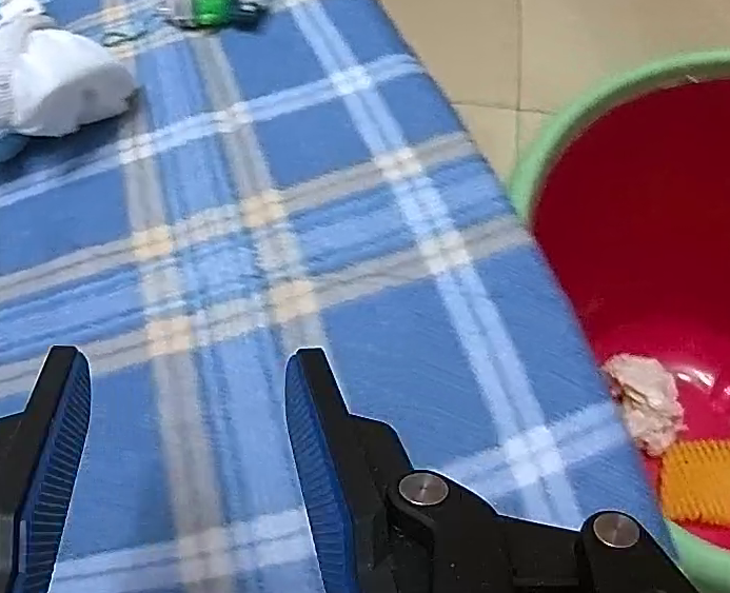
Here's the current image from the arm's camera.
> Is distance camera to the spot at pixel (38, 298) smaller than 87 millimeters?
no
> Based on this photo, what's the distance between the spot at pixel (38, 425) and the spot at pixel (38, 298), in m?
approx. 0.126 meters
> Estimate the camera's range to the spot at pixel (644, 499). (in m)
approx. 0.152 meters
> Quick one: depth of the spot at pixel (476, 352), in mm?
approx. 178 millimeters
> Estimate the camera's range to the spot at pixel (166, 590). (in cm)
approx. 14.8 centimeters
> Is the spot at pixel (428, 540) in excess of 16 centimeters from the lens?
no
